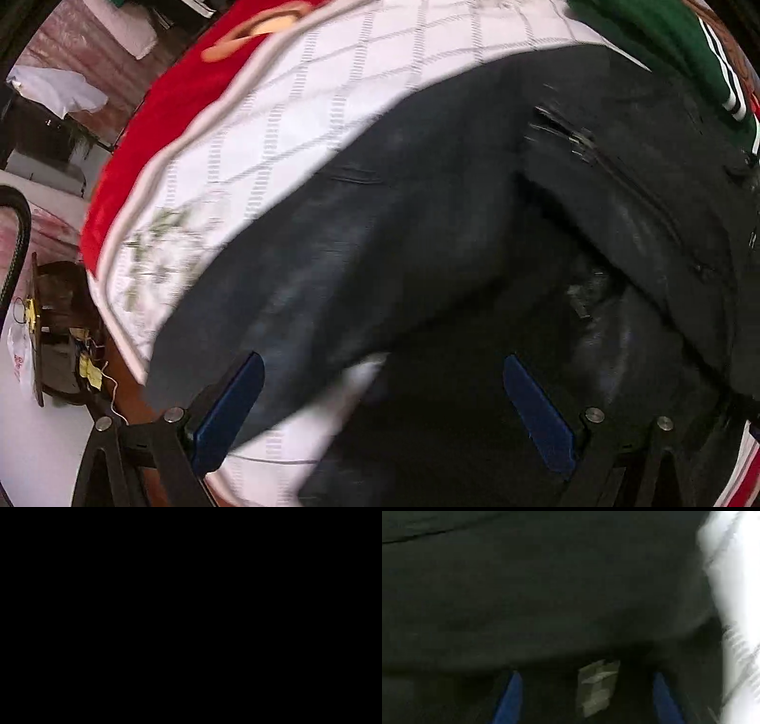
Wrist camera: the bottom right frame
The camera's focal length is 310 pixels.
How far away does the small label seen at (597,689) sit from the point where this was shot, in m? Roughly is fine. That's 0.12 m.
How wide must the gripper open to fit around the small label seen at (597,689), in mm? Maybe 15 mm.
